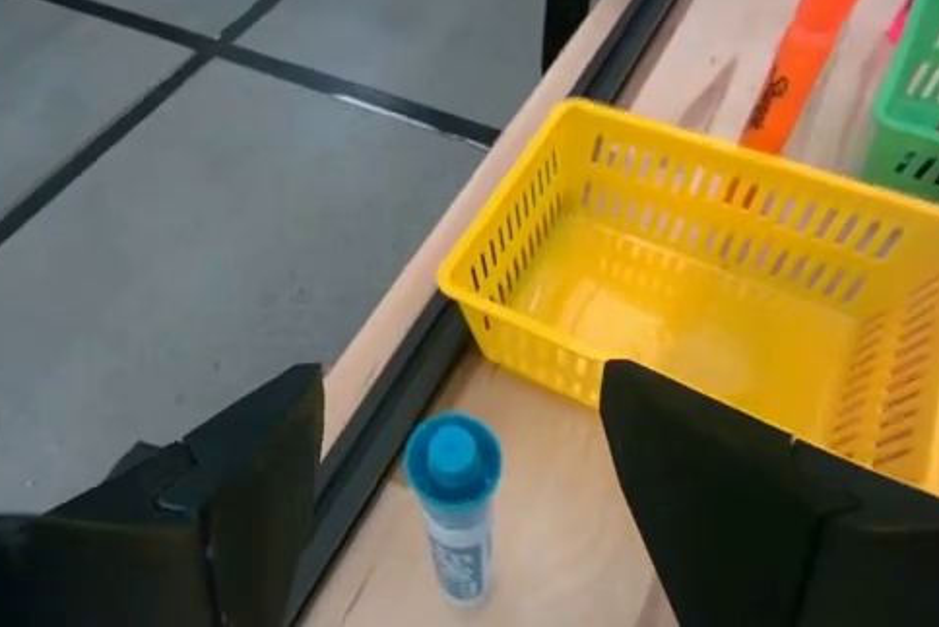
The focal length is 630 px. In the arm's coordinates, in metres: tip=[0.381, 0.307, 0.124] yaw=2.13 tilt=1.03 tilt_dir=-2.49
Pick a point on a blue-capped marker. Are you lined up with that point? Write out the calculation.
Blue-capped marker: at (453, 503)
Where the gripper would land, going straight down: (477, 434)
Offset right in the picture ≈ -0.005 m
Offset up in the picture ≈ -0.012 m
Picture right, in the arm's axes = (cos(yaw), sin(yaw)) = (cos(2.13), sin(2.13)) = (-0.531, 0.848)
Picture up, in the arm's axes = (-sin(yaw), cos(yaw)) = (-0.848, -0.531)
Move = offset right × picture right + offset up × picture up = -0.005 × (-0.531, 0.848) + (-0.012) × (-0.848, -0.531) = (0.013, 0.002) m
Target = tip + move = (0.381, 0.307) + (0.013, 0.002) = (0.394, 0.309) m
Length of the move = √(0.013² + 0.002²) = 0.013 m
Lined up (within 0.02 m)? 0.013 < 0.02, so yes
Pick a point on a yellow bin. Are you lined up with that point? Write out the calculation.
Yellow bin: at (718, 297)
Where the gripper would land, going straight down: (477, 434)
Offset right in the picture ≈ 0.100 m
Offset up in the picture ≈ 0.106 m
Picture right, in the arm's axes = (cos(yaw), sin(yaw)) = (cos(2.13), sin(2.13)) = (-0.531, 0.848)
Picture up, in the arm's axes = (-sin(yaw), cos(yaw)) = (-0.848, -0.531)
Move = offset right × picture right + offset up × picture up = 0.100 × (-0.531, 0.848) + 0.106 × (-0.848, -0.531) = (-0.143, 0.029) m
Target = tip + move = (0.381, 0.307) + (-0.143, 0.029) = (0.238, 0.336) m
Length of the move = √((-0.143)² + 0.029²) = 0.146 m
Lined up (within 0.02 m)? 0.146 ≥ 0.02, so no
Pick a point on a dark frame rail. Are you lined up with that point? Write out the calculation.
Dark frame rail: at (408, 395)
Where the gripper would land, going straight down: (477, 434)
Offset right in the picture ≈ -0.029 m
Offset up in the picture ≈ 0.062 m
Picture right, in the arm's axes = (cos(yaw), sin(yaw)) = (cos(2.13), sin(2.13)) = (-0.531, 0.848)
Picture up, in the arm's axes = (-sin(yaw), cos(yaw)) = (-0.848, -0.531)
Move = offset right × picture right + offset up × picture up = -0.029 × (-0.531, 0.848) + 0.062 × (-0.848, -0.531) = (-0.037, -0.058) m
Target = tip + move = (0.381, 0.307) + (-0.037, -0.058) = (0.344, 0.249) m
Length of the move = √((-0.037)² + (-0.058)²) = 0.069 m
Lined up (within 0.02 m)? 0.069 ≥ 0.02, so no
